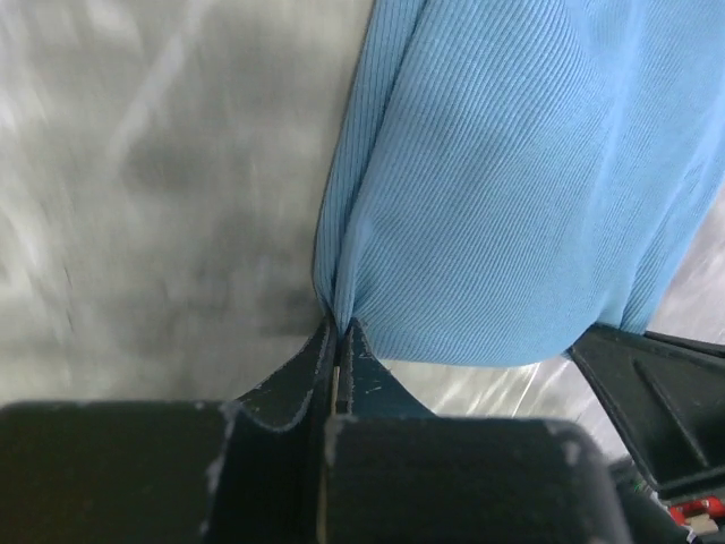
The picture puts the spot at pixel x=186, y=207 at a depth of 0.11 m.
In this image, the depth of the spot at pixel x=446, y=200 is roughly 0.14 m.
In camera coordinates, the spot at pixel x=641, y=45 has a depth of 0.15 m.
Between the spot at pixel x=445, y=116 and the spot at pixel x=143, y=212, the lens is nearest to the spot at pixel x=143, y=212.
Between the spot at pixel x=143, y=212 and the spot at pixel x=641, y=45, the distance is 0.17 m.
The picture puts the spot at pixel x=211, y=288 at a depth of 0.12 m.
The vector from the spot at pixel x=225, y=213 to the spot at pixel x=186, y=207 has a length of 0.01 m.
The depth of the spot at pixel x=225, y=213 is 0.12 m.
